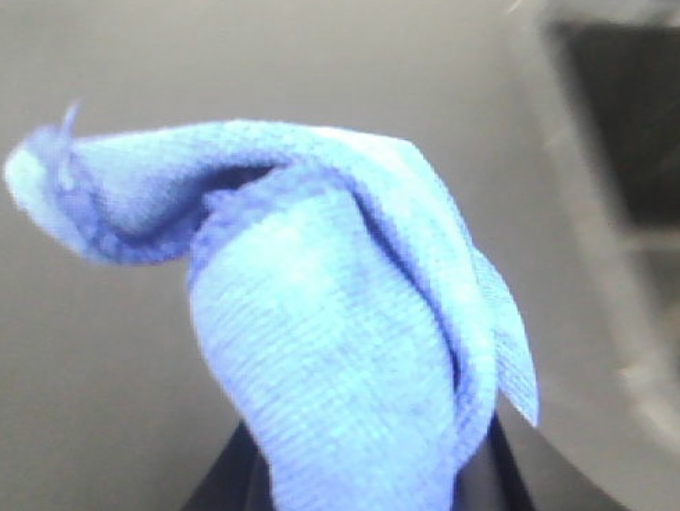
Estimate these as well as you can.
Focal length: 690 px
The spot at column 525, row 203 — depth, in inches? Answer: about 17.4 inches
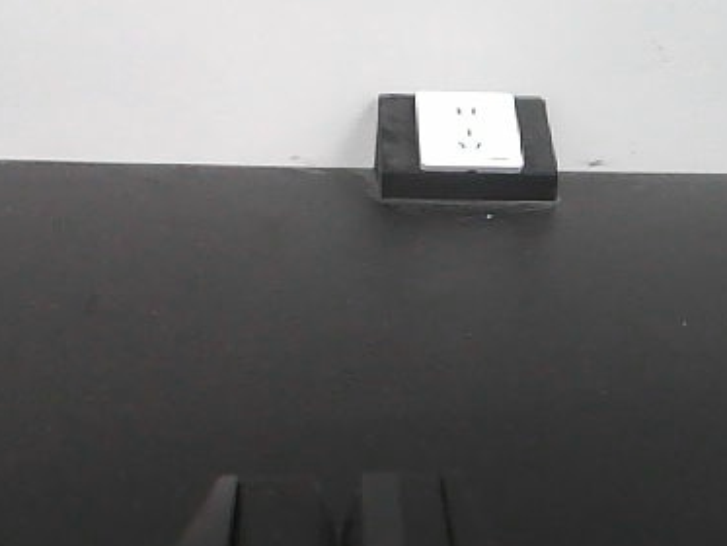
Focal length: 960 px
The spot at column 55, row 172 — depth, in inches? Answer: about 32.2 inches
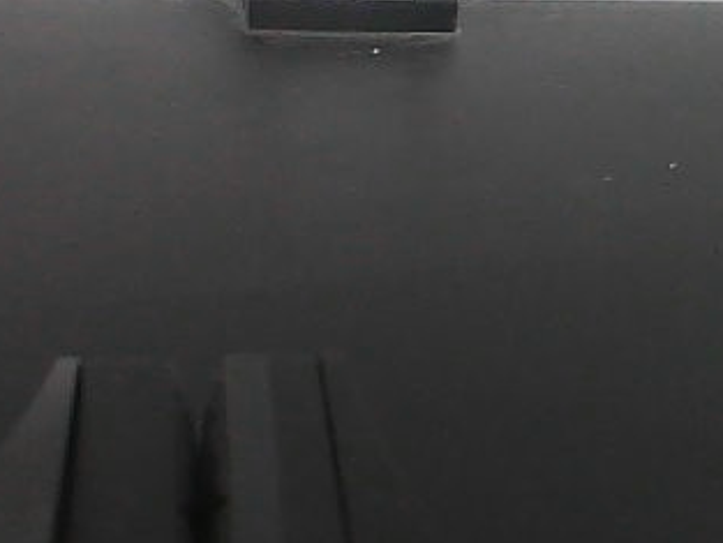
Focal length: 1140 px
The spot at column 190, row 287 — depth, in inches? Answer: about 18.8 inches
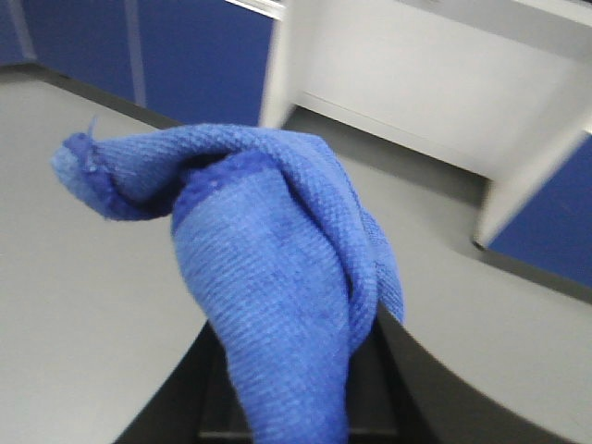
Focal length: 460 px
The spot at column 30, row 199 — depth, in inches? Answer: about 48.9 inches
